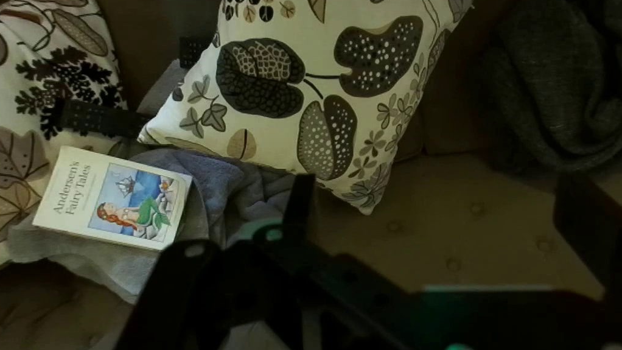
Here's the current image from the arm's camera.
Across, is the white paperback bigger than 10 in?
No

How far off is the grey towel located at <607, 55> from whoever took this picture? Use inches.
Approximately 28.5 in

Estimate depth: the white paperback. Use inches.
Approximately 27.7 in

